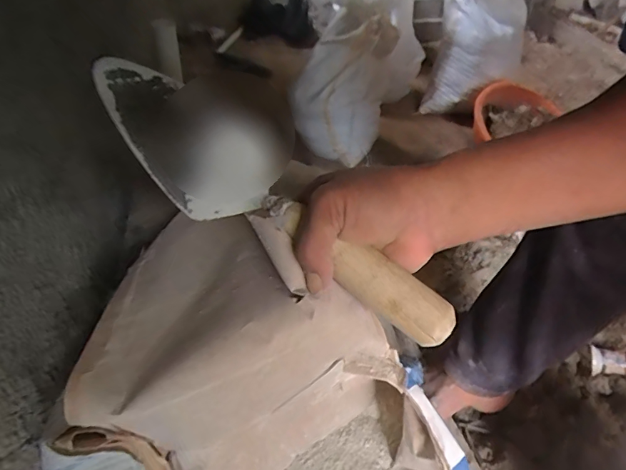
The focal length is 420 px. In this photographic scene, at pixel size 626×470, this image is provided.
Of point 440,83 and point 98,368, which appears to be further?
point 440,83

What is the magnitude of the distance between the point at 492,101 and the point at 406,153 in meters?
0.302

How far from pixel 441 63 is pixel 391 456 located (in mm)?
1295

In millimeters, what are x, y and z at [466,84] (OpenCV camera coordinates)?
(485, -475, 1331)

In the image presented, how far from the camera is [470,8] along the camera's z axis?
4.085 ft

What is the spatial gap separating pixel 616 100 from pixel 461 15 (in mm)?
1149

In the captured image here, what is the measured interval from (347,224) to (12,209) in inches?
11.58

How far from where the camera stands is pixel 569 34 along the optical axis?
181.5 cm

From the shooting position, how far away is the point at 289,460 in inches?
17.34

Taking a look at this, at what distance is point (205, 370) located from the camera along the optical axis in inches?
10.33

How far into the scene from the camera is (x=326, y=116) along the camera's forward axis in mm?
1091

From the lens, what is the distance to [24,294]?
1.181ft

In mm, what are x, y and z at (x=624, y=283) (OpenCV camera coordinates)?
(325, 50, 440)

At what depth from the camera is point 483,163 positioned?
271 mm

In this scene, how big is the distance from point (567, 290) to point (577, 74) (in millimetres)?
1635

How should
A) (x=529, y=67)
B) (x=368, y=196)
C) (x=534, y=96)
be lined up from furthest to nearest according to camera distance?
(x=529, y=67) > (x=534, y=96) > (x=368, y=196)

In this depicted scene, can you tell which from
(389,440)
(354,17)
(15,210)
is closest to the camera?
(15,210)

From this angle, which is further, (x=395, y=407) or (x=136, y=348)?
(x=395, y=407)

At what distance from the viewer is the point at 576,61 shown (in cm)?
173.6

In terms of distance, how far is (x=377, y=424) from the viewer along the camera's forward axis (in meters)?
0.439

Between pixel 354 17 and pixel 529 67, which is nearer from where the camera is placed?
pixel 354 17

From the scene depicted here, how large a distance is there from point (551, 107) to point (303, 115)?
863 millimetres

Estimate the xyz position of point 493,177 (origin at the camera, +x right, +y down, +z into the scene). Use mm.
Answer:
(116, -37, 270)
